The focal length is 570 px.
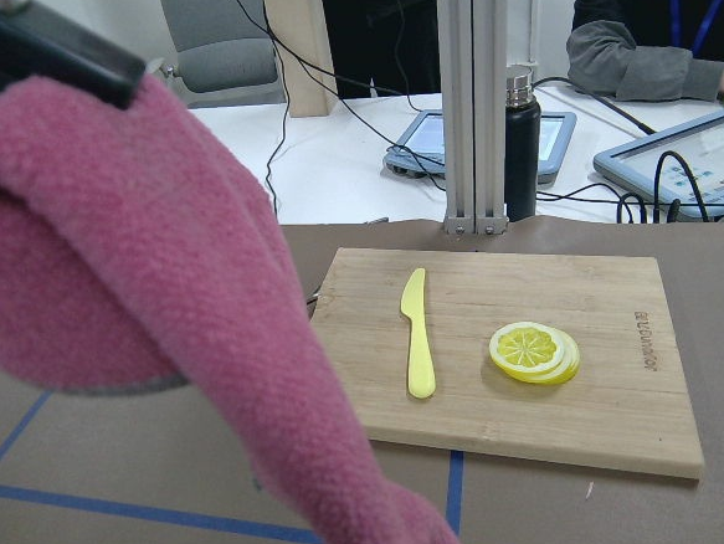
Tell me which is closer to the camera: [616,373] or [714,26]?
[616,373]

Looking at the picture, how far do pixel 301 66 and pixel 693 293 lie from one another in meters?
0.938

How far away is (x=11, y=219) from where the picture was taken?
0.133m

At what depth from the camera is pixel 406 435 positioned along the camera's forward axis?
17.45 inches

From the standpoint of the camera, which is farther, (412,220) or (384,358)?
(412,220)

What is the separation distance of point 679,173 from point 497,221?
392 mm

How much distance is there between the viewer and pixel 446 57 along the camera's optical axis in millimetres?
541

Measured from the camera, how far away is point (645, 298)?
520mm

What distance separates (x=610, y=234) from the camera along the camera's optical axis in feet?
2.060

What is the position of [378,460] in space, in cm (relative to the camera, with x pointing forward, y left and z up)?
(44.3, -1.3, -14.6)

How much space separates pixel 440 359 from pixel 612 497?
0.166m

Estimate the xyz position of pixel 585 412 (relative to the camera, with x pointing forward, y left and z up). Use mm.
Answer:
(433, -169, -106)

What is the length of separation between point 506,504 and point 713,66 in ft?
3.299

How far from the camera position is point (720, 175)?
0.831 meters

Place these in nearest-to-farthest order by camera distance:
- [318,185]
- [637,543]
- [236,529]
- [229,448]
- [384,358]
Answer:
[637,543] < [236,529] < [229,448] < [384,358] < [318,185]

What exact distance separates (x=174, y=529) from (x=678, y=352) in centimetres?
41.8

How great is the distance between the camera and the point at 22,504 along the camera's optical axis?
454 mm

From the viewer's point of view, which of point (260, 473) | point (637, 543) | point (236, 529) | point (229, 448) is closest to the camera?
point (260, 473)

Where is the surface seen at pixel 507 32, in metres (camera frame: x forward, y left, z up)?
(0.524, -0.132, 0.217)

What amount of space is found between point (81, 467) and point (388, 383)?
0.875ft

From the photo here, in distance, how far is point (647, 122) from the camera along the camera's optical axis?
104.9cm

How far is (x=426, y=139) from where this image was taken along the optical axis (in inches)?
42.09

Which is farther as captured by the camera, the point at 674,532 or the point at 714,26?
the point at 714,26
